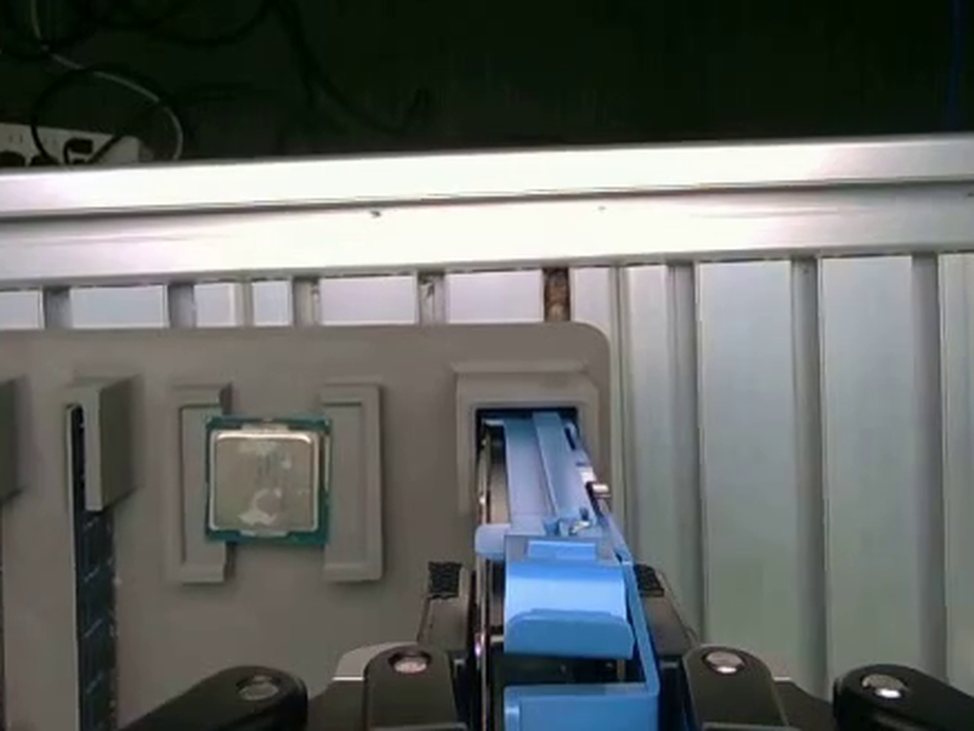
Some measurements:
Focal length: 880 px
<question>Planning a pinch grasp on the processor chip: how wide is it? (in metres)</question>
<answer>0.036 meters</answer>
<question>i need the depth for the grey holder tray
(in metres)</question>
<answer>0.273 meters</answer>
<question>Is it the processor chip or the disk that's closer to the camera?</question>
<answer>The disk</answer>
